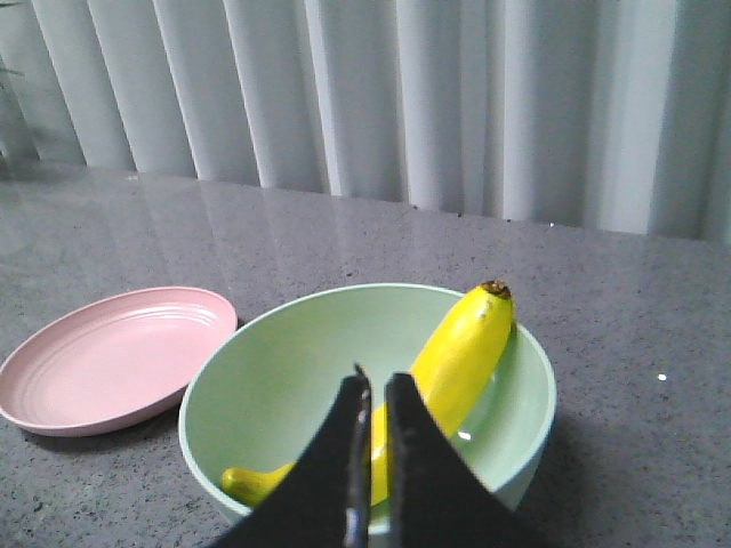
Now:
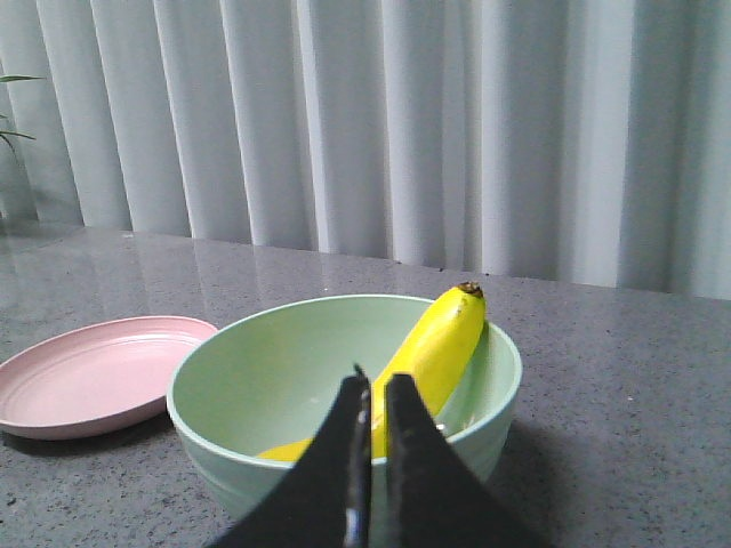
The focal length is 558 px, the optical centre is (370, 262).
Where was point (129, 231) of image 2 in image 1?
[133, 171]
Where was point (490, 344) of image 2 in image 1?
[519, 349]
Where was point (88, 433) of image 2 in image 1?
[107, 430]
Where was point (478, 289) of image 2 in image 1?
[504, 289]
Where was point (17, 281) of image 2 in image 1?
[25, 237]
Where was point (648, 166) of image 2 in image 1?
[689, 102]
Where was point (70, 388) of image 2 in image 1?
[86, 371]
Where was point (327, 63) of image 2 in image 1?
out of view
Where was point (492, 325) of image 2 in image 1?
[521, 328]
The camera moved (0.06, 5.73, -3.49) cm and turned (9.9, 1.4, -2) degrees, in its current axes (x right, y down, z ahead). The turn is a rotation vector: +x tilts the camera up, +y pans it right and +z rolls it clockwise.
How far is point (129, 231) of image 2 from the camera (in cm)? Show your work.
Same point in image 1: (133, 171)
Lens distortion: small
Without the rotation = (133, 171) rotated by (-9.9, -1.4, 2) degrees = (122, 259)
Shift in y = 259 - 231 = 28 px
Pixels from centre = 259 - 262 = -3 px
Depth = (focal length * move down - pixels from centre * move ahead) / shift = (558 * 5.73 - (-3) * (-3.49)) / 28 = (3197.34 - 10.47) / 28 = 3186.87 / 28 = 113.8 cm
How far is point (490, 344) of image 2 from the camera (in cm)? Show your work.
Same point in image 1: (519, 349)
Lens distortion: small
Without the rotation = (519, 349) rotated by (-9.9, -1.4, 2) degrees = (506, 456)
Shift in y = 456 - 344 = 112 px
Pixels from centre = 456 - 262 = 194 px
Depth = (focal length * move down - pixels from centre * move ahead) / shift = (558 * 5.73 - 194 * (-3.49)) / 112 = (3197.34 - (-677.06)) / 112 = 3874.4 / 112 = 34.6 cm
